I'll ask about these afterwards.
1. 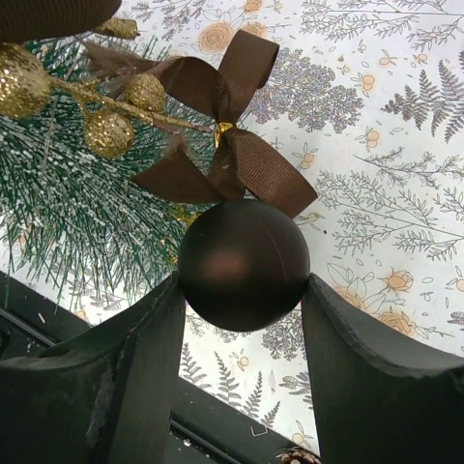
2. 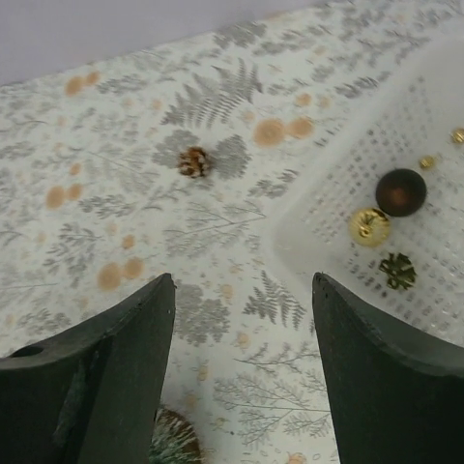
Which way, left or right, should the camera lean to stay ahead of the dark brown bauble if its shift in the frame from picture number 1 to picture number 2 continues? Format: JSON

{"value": "right"}

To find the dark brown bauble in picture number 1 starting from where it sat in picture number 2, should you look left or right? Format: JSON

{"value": "left"}

